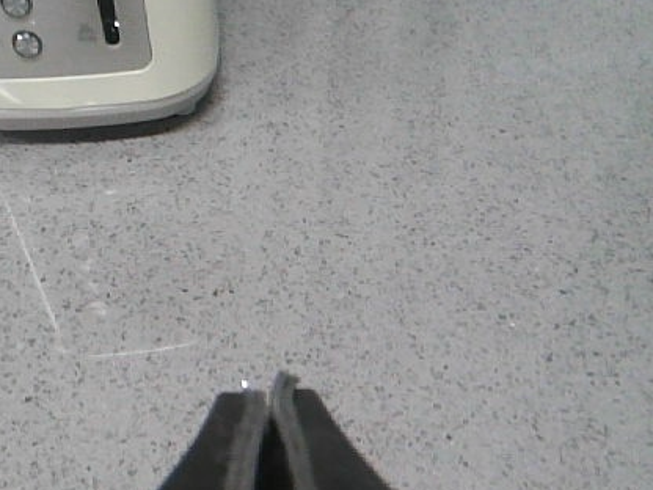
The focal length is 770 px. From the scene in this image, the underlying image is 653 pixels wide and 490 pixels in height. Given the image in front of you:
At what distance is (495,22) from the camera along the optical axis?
20.28 inches

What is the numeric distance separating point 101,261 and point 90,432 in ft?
0.30

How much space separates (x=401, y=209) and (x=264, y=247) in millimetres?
71

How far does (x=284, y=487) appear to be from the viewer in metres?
0.10

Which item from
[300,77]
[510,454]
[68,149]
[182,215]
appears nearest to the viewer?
[510,454]

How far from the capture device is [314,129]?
0.43 meters

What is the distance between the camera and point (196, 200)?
0.38m

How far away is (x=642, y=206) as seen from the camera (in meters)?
0.39

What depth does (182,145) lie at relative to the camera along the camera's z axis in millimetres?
414

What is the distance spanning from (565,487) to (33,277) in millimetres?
236

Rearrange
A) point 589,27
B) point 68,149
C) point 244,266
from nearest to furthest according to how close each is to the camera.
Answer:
point 244,266 → point 68,149 → point 589,27

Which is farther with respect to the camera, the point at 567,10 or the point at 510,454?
the point at 567,10

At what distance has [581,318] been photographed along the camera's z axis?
0.33 m

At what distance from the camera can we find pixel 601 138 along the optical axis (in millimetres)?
424

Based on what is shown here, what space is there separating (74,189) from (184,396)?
0.475 feet

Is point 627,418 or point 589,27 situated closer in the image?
point 627,418

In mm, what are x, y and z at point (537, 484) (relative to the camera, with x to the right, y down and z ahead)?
(73, 84, 275)

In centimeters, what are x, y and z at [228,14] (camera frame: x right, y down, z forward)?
(-6.6, -15.5, 52.1)

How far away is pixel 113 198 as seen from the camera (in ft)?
1.25

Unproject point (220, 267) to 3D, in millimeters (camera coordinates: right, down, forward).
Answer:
(-48, 10, 348)

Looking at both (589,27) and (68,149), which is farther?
(589,27)

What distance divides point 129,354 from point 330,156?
159 mm

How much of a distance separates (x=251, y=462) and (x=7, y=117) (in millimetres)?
346
